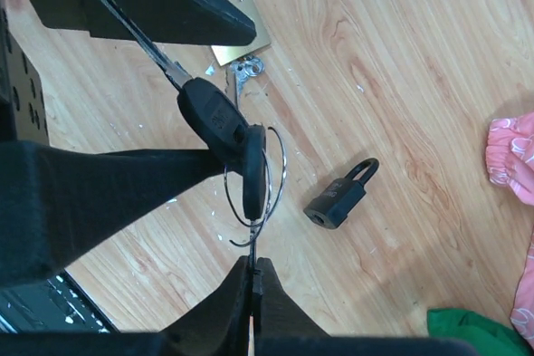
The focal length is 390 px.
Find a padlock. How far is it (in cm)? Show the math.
Location: (327, 210)
Opposite edges: (314, 222), (379, 165)
Apparent span = √((379 − 314)² + (222 − 165)²) = 86 px
Physical span ≈ 8.7 cm
Depth = focal length × physical span ÷ apparent span = 390 × 8.7 ÷ 86 = 39.5 cm
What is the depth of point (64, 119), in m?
0.353
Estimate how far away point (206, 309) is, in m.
0.092
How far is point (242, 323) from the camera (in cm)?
8.4
